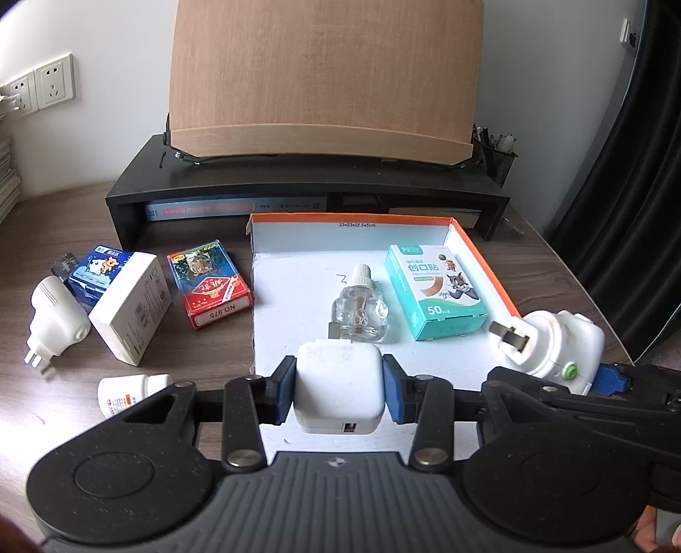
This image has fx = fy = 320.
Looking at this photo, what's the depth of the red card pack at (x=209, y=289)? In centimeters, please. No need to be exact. ~27 centimeters.
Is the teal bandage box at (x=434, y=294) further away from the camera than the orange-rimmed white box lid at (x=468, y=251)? No.
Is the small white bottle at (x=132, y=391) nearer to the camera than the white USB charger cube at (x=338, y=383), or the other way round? The white USB charger cube.
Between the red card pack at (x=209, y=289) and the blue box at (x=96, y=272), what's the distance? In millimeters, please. ~122 millimeters.
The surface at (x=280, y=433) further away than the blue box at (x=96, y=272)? No.
